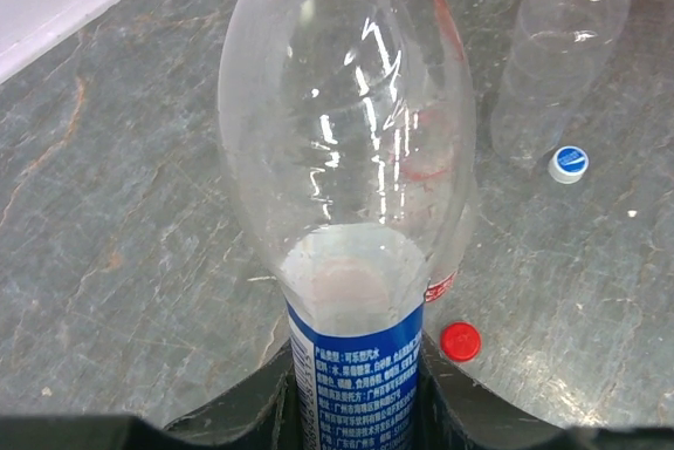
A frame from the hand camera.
The label at column 358, row 380 or the white cap, which one's closer?
Answer:
label
How wide is the white cap, for grasping purposes? [cm] No need to be exact. Number only.
Answer:
3
